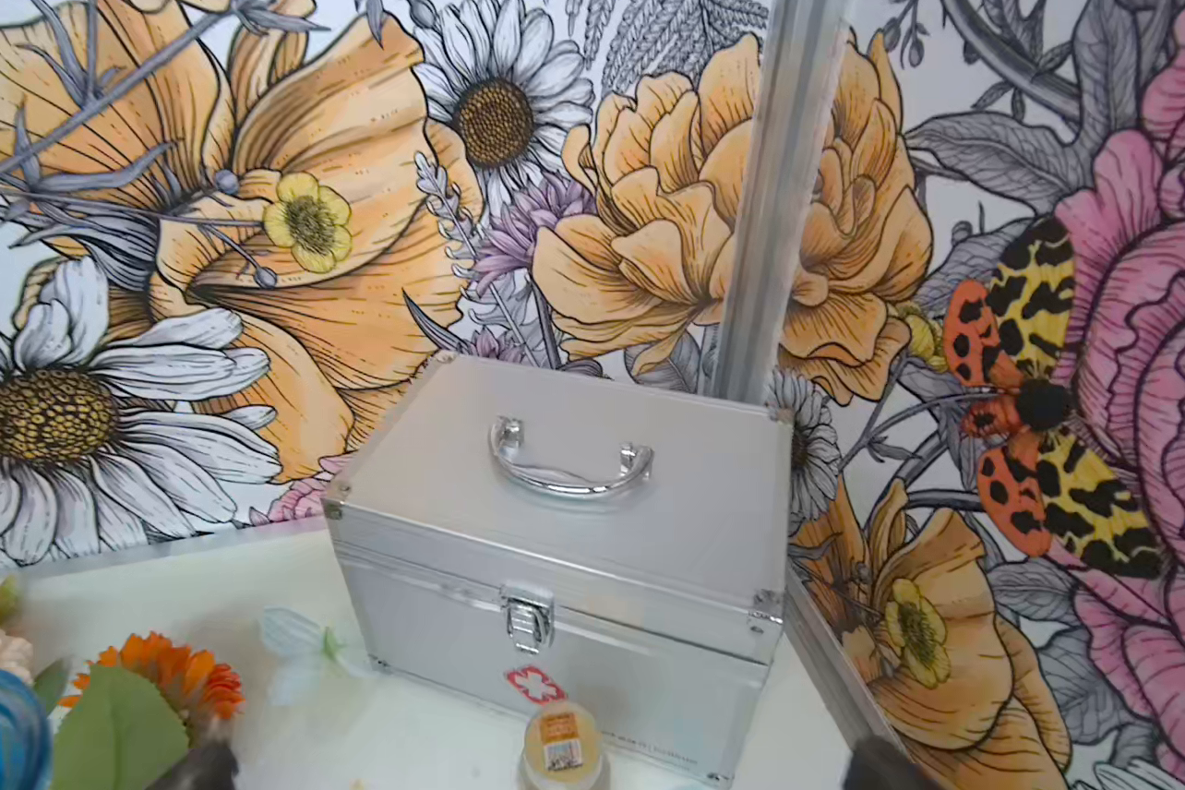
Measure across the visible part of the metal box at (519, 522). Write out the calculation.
Actual span ≈ 24.5 cm
Edge pixels: (347, 466), (782, 610)
Span in the image = √((782 - 347)² + (610 - 466)²) = 458 px
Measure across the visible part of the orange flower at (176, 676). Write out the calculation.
Actual span ≈ 8.1 cm
Edge pixels: (129, 637), (231, 721)
Span in the image = √((231 - 129)² + (721 - 637)²) = 132 px
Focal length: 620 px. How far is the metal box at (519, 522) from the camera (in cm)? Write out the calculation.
Distance from the camera = focal length · actual span / span in the image = 620 · 24.5 / 458 = 33.2 cm
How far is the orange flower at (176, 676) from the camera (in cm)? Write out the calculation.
Distance from the camera = focal length · actual span / span in the image = 620 · 8.1 / 132 = 38.0 cm
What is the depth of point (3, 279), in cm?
42.1
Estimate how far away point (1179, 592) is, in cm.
25.6
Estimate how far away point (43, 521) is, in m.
0.53
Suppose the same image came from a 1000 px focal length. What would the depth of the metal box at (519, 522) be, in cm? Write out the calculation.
Distance from the camera = focal length · actual span / span in the image = 1000 · 24.5 / 458 = 53.5 cm
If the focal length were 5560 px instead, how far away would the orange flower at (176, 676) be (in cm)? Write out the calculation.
Distance from the camera = focal length · actual span / span in the image = 5560 · 8.1 / 132 = 341.2 cm
